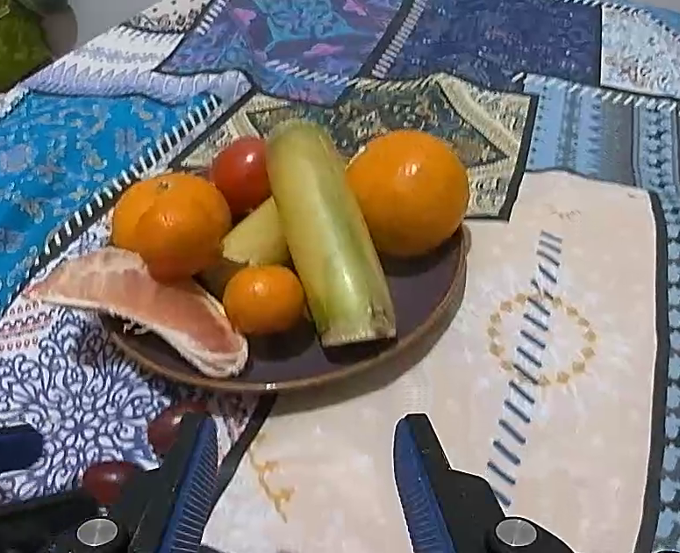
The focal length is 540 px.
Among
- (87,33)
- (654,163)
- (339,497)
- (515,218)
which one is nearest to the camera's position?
(339,497)

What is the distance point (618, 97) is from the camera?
40.8 cm

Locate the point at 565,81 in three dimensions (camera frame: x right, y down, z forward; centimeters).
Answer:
(20.0, -17.2, 42.7)

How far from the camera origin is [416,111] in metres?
0.41

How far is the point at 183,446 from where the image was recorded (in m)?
0.10

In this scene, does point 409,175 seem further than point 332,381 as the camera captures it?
Yes

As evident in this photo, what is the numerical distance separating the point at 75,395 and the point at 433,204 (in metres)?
0.20

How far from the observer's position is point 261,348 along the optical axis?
0.781 feet

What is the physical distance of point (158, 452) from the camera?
211mm

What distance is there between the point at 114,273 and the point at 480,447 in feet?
0.59

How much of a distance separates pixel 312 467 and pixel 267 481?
19mm

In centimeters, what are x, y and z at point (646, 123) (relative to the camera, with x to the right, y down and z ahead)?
(25.5, -12.8, 38.6)

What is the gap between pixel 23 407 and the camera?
0.23 metres

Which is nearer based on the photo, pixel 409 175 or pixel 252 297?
pixel 252 297

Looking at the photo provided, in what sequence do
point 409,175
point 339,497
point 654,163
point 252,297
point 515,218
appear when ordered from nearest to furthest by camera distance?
point 339,497 < point 252,297 < point 409,175 < point 515,218 < point 654,163

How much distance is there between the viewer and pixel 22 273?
307mm

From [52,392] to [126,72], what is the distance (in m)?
0.37

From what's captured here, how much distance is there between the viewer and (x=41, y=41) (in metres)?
1.41

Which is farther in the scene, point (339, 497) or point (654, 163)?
point (654, 163)

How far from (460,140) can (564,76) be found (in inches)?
5.41

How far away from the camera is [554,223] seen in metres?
0.30

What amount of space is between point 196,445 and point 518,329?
0.618 ft

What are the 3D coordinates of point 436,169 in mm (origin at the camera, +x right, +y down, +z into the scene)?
(46, -51, 252)
